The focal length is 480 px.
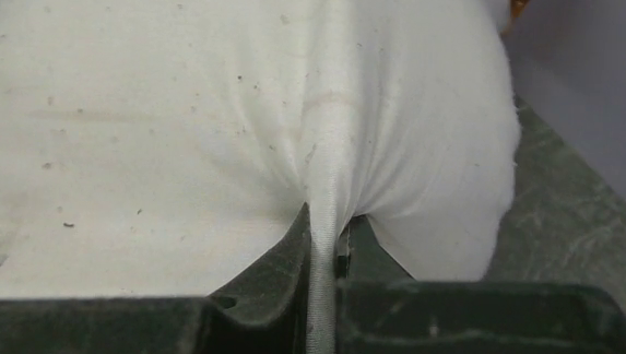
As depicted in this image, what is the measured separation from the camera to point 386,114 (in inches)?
5.96

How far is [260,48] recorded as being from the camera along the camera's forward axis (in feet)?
0.540

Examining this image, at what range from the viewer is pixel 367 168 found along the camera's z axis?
0.139 meters

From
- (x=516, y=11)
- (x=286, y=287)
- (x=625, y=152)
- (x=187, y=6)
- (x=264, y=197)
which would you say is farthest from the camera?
(x=625, y=152)

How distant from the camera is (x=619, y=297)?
603 mm

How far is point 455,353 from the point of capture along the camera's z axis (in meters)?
0.030

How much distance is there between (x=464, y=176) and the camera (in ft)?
0.545

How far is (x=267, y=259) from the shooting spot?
9.7cm

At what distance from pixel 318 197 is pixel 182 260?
5.2 cm

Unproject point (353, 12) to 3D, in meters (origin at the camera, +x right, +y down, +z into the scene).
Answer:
(0.014, -0.057, 0.160)

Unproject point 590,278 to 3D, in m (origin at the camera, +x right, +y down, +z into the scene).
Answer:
(0.372, 0.136, 0.606)

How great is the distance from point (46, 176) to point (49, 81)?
0.034 metres

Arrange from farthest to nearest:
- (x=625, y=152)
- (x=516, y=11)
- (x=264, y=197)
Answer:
(x=625, y=152)
(x=516, y=11)
(x=264, y=197)

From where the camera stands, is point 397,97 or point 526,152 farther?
point 526,152

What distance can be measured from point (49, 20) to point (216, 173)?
91 millimetres

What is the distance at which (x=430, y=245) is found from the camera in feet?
0.521

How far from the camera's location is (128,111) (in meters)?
0.166

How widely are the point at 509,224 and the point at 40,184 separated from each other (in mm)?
576

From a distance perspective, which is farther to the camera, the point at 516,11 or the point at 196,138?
the point at 516,11

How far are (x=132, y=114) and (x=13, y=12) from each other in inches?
2.72

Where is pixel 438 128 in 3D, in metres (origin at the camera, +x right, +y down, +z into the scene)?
(0.044, -0.017, 0.163)

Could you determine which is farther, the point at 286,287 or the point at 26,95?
the point at 26,95

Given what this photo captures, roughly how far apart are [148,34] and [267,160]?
6.9cm
